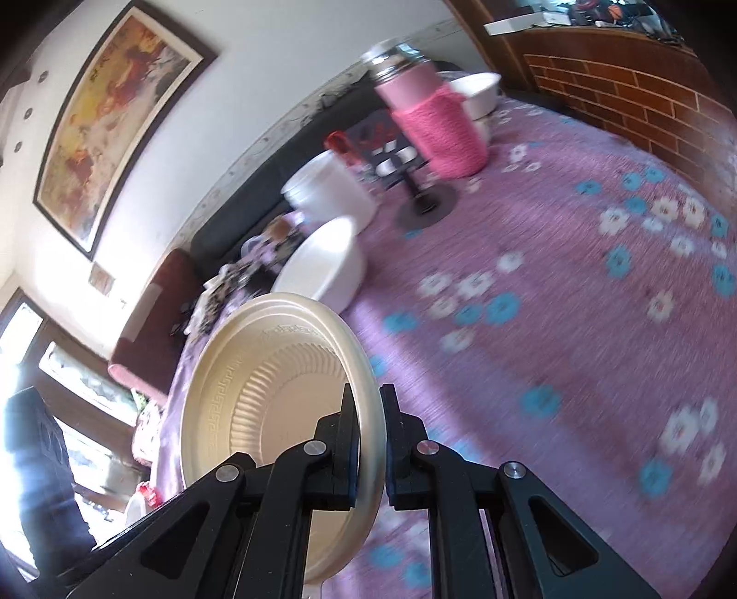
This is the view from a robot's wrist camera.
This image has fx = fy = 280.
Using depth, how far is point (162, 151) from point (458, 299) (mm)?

1940 millimetres

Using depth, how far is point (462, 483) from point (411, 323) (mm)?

167 millimetres

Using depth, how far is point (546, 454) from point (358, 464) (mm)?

110 millimetres

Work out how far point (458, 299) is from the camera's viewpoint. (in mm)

212 millimetres

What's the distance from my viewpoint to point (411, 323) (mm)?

223 millimetres

